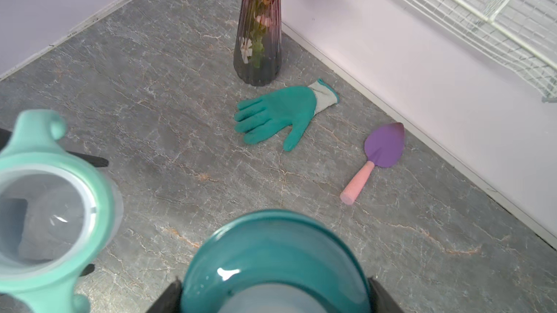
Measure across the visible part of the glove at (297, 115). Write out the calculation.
Real size ≈ 18.8 cm
Edge pixels: (244, 132), (328, 106)
Apparent size = √((328 - 244)² + (132 - 106)²) = 88 px
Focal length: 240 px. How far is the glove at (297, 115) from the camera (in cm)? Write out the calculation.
Depth = focal length × real size / apparent size = 240 × 18.8 / 88 = 51.3 cm
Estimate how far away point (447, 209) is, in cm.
48.1
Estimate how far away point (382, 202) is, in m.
0.471
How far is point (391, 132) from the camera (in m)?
0.511
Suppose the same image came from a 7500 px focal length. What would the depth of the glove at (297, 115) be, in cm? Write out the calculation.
Depth = focal length × real size / apparent size = 7500 × 18.8 / 88 = 1602.3 cm
